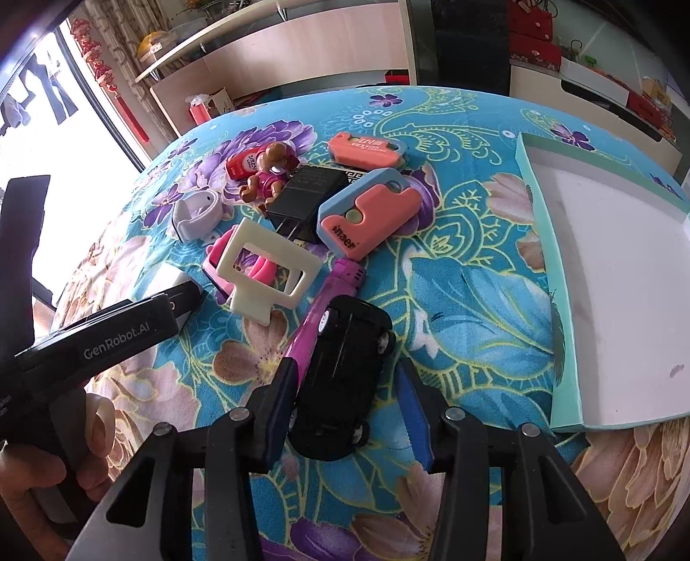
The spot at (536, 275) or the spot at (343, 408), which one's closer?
spot at (343, 408)
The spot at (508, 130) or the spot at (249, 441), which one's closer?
spot at (249, 441)
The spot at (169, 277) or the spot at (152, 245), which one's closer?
spot at (169, 277)
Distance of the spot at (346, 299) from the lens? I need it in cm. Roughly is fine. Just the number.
12
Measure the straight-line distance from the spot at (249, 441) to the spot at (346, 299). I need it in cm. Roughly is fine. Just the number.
8
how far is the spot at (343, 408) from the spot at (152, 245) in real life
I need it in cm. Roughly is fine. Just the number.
26
